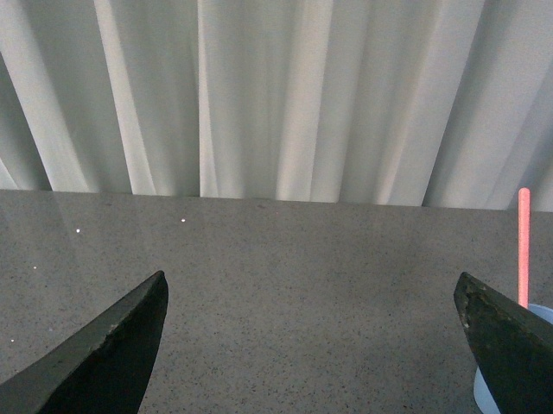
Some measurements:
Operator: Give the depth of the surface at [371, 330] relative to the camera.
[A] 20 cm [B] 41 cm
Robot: B
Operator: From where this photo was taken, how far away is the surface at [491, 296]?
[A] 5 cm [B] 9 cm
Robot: B
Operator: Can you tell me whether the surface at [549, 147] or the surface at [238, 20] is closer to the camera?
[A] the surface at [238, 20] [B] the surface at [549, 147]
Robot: A
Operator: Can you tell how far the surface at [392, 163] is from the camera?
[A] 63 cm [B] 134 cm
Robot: A
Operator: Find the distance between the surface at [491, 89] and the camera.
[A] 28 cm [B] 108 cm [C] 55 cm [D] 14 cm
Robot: C
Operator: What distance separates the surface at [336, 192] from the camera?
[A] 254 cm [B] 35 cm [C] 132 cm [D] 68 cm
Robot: D
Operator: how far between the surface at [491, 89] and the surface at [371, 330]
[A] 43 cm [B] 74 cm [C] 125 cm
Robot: A
